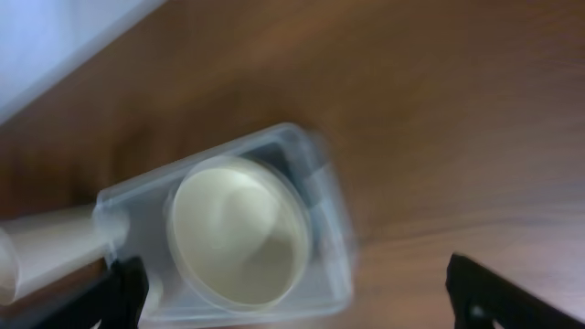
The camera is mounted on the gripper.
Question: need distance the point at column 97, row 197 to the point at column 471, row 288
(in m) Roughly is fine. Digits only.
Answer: 0.63

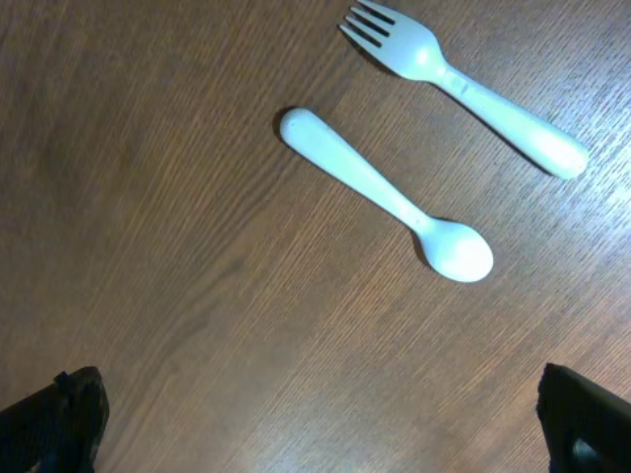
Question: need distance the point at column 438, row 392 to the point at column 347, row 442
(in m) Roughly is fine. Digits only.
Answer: 0.08

